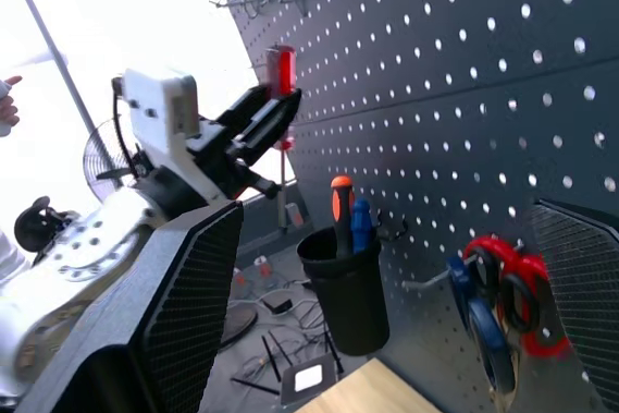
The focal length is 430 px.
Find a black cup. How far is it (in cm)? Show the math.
Position in the image: (346, 282)
Edge pixels: (331, 228), (378, 349)
Span in pixels = √((378 − 331)² + (349 − 228)²) = 130 px
Real span ≈ 12.9 cm
Distance from the camera = focal length × real span ÷ span in pixels = 430 × 12.9 ÷ 130 = 42.7 cm
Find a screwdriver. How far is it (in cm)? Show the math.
Position in the image: (342, 185)
Edge pixels: (342, 175), (345, 256)
Span in pixels = √((345 − 342)² + (256 − 175)²) = 81 px
Real span ≈ 7.7 cm
Distance from the camera = focal length × real span ÷ span in pixels = 430 × 7.7 ÷ 81 = 40.9 cm
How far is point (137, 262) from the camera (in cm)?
7.4
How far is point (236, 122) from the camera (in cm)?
33.3
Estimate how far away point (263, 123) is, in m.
0.34
